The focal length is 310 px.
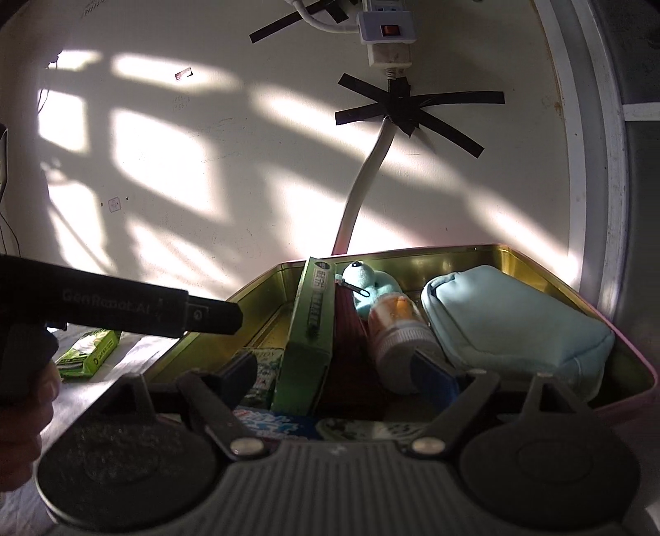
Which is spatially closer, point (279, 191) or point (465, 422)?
point (465, 422)

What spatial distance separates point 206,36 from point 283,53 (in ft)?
0.457

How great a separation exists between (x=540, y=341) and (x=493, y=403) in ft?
0.358

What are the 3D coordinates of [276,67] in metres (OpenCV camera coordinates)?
(-0.084, -0.297, 0.338)

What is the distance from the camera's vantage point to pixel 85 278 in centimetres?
7.9

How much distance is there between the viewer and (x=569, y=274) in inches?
14.98

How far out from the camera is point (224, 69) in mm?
342

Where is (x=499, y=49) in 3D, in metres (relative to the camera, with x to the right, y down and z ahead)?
(0.226, -0.328, 0.288)

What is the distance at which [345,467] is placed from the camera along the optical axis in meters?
0.050

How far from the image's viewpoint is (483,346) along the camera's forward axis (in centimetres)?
18.1

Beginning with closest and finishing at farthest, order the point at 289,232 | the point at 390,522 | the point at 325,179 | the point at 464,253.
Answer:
the point at 390,522 → the point at 464,253 → the point at 325,179 → the point at 289,232

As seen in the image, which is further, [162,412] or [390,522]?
[162,412]

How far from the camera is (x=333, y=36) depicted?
1.028 feet

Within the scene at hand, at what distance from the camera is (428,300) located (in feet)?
0.945

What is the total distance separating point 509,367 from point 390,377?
9.0 cm

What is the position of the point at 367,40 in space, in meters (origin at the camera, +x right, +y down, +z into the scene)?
(0.034, -0.272, 0.263)

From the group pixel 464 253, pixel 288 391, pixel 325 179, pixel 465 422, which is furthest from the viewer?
pixel 325 179

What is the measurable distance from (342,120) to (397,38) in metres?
0.133

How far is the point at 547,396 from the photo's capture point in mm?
72

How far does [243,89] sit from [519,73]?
0.393m

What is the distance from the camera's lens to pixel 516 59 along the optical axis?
290 millimetres

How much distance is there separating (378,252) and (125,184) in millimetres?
444

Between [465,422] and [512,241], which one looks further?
[512,241]
